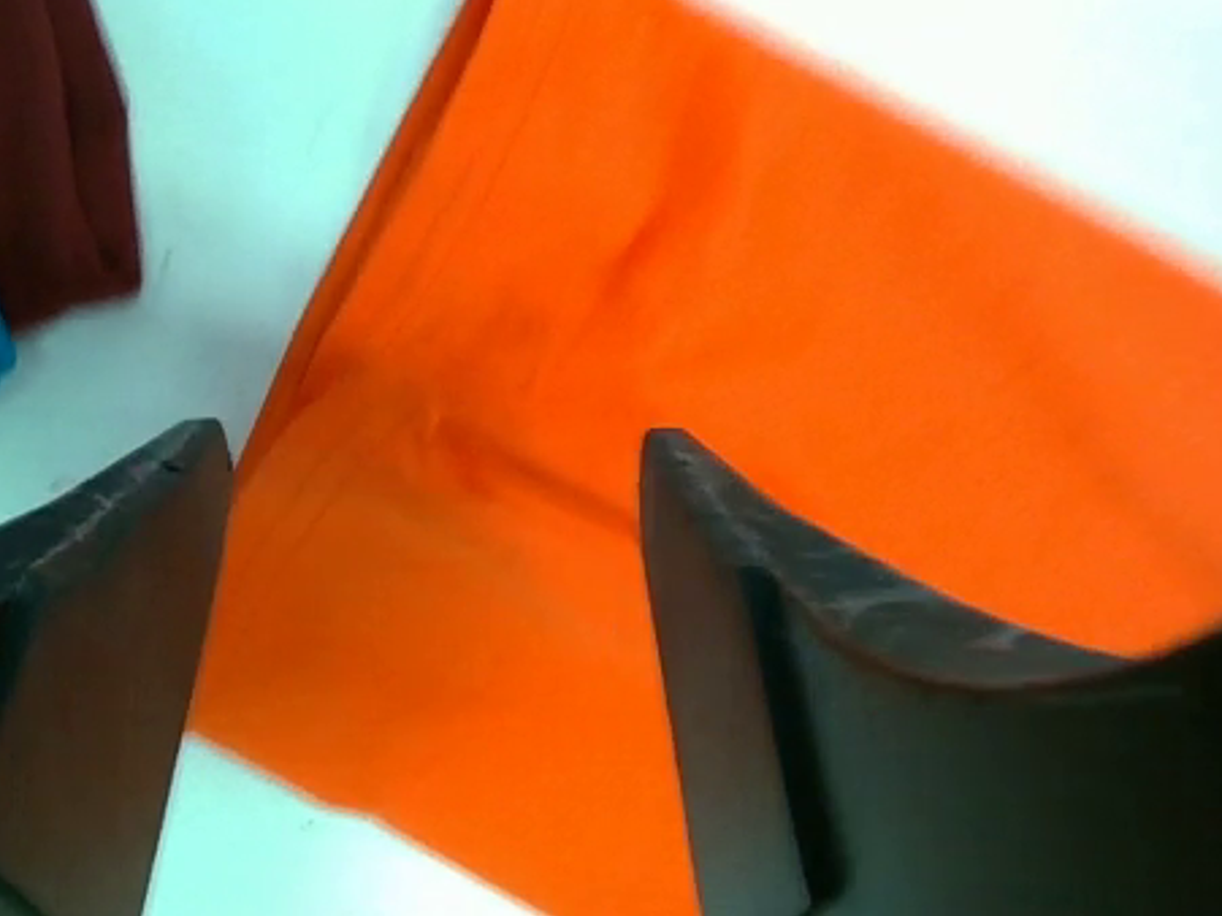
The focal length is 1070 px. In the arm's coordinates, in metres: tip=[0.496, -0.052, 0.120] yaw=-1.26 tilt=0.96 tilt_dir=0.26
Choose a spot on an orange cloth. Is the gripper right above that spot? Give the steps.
Orange cloth: at (635, 223)
Spot straight below the gripper: (418, 433)
Gap right in the picture ≈ 0.051 m
Gap up in the picture ≈ 0.049 m
Picture right, in the arm's axes = (cos(yaw), sin(yaw)) = (cos(-1.26), sin(-1.26)) = (0.306, -0.952)
Picture up, in the arm's axes = (-sin(yaw), cos(yaw)) = (0.952, 0.306)
Move = gap right × picture right + gap up × picture up = 0.051 × (0.306, -0.952) + 0.049 × (0.952, 0.306) = (0.062, -0.034) m
New position = tip + move = (0.496, -0.052) + (0.062, -0.034) = (0.558, -0.086) m
Distance to move = √(0.062² + (-0.034)²) = 0.071 m
Lined up (within 0.02 m)? 0.071 ≥ 0.02, so no
